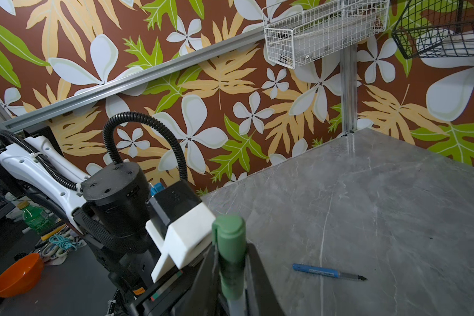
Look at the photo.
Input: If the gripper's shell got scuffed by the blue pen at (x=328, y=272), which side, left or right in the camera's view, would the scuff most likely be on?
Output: Right.
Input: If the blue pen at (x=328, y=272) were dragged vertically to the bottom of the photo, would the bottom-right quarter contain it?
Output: Yes.
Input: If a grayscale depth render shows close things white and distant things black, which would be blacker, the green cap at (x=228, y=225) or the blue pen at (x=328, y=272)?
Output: The blue pen.
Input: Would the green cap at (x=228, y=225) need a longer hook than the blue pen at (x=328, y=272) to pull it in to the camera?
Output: No.
